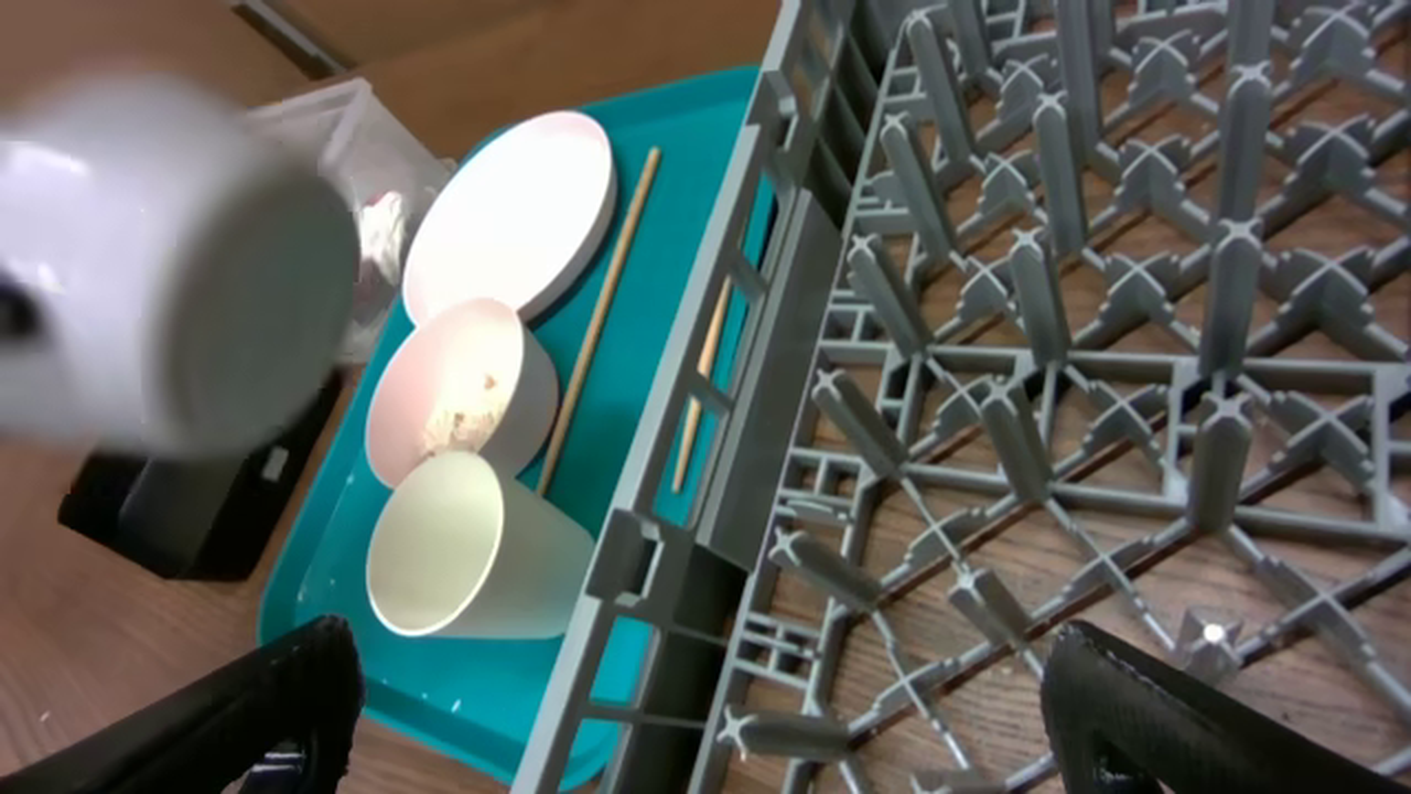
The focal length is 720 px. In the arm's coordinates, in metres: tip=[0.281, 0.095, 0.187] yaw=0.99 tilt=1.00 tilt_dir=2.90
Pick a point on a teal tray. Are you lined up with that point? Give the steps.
Teal tray: pixel (453, 687)
Where the gripper would land if lowered straight down: (954, 730)
Gap right in the image: about -0.248 m
Gap up in the image: about 0.025 m
Image right, in the arm's axes = (cos(yaw), sin(yaw)) = (cos(0.99), sin(0.99)) = (0.549, 0.836)
Image up, in the arm's axes = (-sin(yaw), cos(yaw)) = (-0.836, 0.549)
Move = gap right * image right + gap up * image up = -0.248 * (0.549, 0.836) + 0.025 * (-0.836, 0.549) = (-0.157, -0.194) m
Goal = tip + move = (0.281, 0.095) + (-0.157, -0.194) = (0.124, -0.099) m
Length of the move = sqrt((-0.157)^2 + (-0.194)^2) = 0.250 m
Lined up (within 0.02 m)? 0.250 >= 0.02, so no
